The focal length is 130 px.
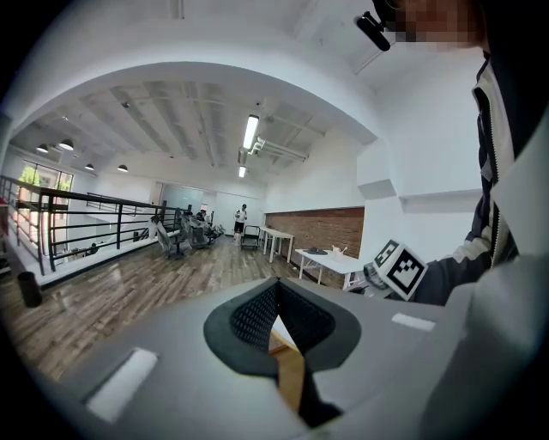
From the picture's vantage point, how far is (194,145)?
4161mm

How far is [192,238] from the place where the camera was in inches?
121.27

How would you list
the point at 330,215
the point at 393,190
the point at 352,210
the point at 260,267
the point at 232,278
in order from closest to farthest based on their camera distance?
the point at 393,190 → the point at 352,210 → the point at 232,278 → the point at 330,215 → the point at 260,267

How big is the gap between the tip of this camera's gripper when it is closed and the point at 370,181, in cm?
153.0

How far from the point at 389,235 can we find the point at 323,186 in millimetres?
1522

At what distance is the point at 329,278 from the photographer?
1.986 metres

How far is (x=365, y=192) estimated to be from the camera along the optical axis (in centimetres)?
132.6

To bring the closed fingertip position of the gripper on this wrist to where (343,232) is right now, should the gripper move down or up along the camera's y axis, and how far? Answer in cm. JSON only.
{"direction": "down", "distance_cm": 20.8}

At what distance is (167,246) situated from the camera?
209.0 centimetres

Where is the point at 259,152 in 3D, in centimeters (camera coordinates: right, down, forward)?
(-50.0, -190.1, 363.3)

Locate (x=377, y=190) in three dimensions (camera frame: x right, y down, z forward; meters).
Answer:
(1.096, -0.276, 1.174)

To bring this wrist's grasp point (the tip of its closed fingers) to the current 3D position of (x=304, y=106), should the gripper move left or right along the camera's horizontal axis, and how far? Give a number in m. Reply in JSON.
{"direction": "right", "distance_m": 0.255}

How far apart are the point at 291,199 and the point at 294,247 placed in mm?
1338

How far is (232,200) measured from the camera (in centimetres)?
537.5

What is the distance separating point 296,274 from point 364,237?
1781mm

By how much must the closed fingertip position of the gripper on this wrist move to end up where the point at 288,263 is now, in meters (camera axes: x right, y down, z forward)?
(0.333, 1.245, 3.296)

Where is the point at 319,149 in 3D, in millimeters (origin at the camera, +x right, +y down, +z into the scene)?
(963, -1487, 2615)

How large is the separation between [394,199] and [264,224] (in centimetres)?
509.5

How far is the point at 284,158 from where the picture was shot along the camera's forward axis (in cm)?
389.6

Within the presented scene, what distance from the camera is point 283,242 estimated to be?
4007 mm

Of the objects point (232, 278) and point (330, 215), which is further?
point (330, 215)

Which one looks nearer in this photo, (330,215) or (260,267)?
(330,215)

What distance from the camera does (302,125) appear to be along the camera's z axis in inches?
91.15

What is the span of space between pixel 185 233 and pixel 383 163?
4.346 metres

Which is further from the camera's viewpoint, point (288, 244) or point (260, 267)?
point (288, 244)

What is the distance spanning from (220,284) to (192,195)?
4.867 meters

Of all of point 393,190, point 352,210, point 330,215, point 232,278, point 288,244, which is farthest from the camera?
point 288,244
